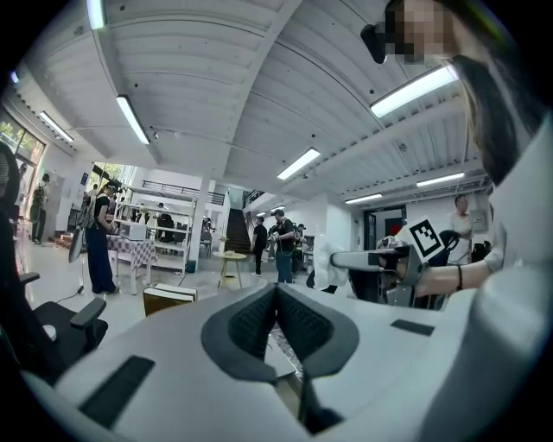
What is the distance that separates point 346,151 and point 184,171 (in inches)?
158.02

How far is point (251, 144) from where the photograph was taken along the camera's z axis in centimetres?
241.2

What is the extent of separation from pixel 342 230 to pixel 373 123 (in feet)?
11.68

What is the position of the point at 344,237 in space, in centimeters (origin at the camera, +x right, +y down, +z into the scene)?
(250.8, 64.9, 436.6)

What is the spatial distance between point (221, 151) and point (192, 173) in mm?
1369

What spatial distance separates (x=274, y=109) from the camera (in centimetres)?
158.0

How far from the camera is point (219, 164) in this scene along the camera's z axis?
3022mm

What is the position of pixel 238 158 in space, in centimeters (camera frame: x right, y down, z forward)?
(-86.3, -148.0, 289.4)

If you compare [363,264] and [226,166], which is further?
[226,166]

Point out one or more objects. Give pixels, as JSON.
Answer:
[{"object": "window", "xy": [18, 138]}]

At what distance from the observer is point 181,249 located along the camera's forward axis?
8.409 feet

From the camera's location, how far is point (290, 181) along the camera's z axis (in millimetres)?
3929

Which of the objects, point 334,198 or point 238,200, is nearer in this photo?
point 334,198

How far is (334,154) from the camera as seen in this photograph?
243.2 cm

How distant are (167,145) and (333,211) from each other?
510.7cm

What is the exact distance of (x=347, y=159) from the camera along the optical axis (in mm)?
2333

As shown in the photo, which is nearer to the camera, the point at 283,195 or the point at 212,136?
the point at 212,136

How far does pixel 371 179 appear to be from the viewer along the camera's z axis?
10.289 ft
